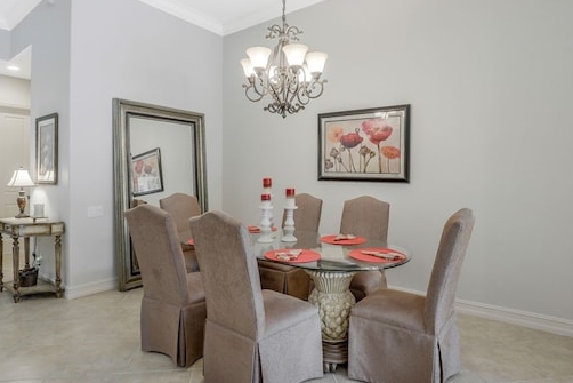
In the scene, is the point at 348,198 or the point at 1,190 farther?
the point at 1,190

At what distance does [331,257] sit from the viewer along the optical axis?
89.6 inches

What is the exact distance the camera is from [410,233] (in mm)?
3586

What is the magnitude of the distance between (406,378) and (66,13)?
442cm

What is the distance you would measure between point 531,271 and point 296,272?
77.4 inches

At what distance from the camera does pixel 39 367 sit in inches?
96.1

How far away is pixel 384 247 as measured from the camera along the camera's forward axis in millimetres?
2572

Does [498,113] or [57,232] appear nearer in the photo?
[498,113]

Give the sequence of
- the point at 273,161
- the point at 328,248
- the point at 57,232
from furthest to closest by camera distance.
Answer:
the point at 273,161 → the point at 57,232 → the point at 328,248

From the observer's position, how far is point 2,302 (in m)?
3.66

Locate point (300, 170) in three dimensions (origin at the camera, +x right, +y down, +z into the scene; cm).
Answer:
(18, -26, 441)

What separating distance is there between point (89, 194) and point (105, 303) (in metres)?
1.13

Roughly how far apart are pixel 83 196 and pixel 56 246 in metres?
0.56

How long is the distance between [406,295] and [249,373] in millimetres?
1080

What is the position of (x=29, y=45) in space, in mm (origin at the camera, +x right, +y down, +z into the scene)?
(-3152, -1795, 4438)

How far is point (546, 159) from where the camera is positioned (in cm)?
286

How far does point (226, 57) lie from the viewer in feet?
16.9

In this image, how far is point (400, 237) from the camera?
12.0 feet

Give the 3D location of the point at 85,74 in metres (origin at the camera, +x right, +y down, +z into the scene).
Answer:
(-2.09, -1.21, 3.75)

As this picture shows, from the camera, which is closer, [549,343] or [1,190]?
[549,343]

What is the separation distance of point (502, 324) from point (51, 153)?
4722mm

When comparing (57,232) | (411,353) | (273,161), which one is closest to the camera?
(411,353)

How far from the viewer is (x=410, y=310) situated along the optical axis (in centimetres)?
209
